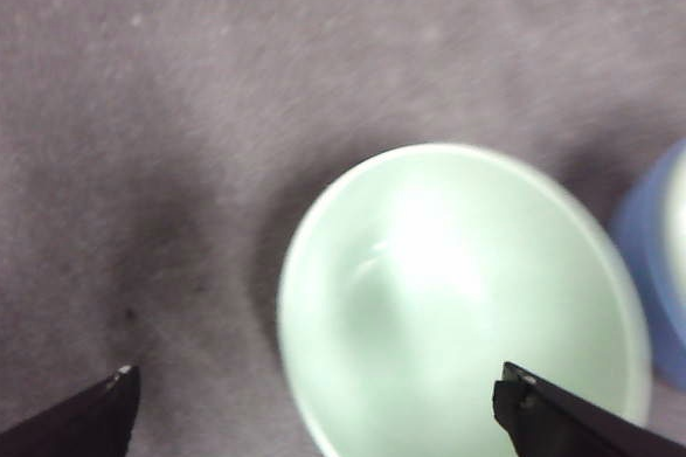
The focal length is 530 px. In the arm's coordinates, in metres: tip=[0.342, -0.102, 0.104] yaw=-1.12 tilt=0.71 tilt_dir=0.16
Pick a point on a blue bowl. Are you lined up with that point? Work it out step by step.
Blue bowl: at (645, 228)
Going straight down, the gripper lands at: (291, 397)
Error right in the picture ≈ 0.152 m
Error up in the picture ≈ 0.072 m
Picture right, in the arm's axes = (cos(yaw), sin(yaw)) = (cos(-1.12), sin(-1.12)) = (0.436, -0.900)
Picture up, in the arm's axes = (-sin(yaw), cos(yaw)) = (0.900, 0.436)
Move = error right × picture right + error up × picture up = 0.152 × (0.436, -0.900) + 0.072 × (0.900, 0.436) = (0.131, -0.105) m
Goal = tip + move = (0.342, -0.102) + (0.131, -0.105) = (0.473, -0.207) m
Distance to move = √(0.131² + (-0.105)²) = 0.168 m
Lined up (within 0.02 m)? 0.168 ≥ 0.02, so no
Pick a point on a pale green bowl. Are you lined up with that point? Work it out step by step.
Pale green bowl: at (443, 263)
Going straight down, the gripper lands at: (291, 397)
Error right in the picture ≈ 0.078 m
Error up in the picture ≈ 0.065 m
Picture right, in the arm's axes = (cos(yaw), sin(yaw)) = (cos(-1.12), sin(-1.12)) = (0.436, -0.900)
Picture up, in the arm's axes = (-sin(yaw), cos(yaw)) = (0.900, 0.436)
Move = error right × picture right + error up × picture up = 0.078 × (0.436, -0.900) + 0.065 × (0.900, 0.436) = (0.093, -0.042) m
Goal = tip + move = (0.342, -0.102) + (0.093, -0.042) = (0.435, -0.144) m
Distance to move = √(0.093² + (-0.042)²) = 0.102 m
Lined up (within 0.02 m)? 0.102 ≥ 0.02, so no
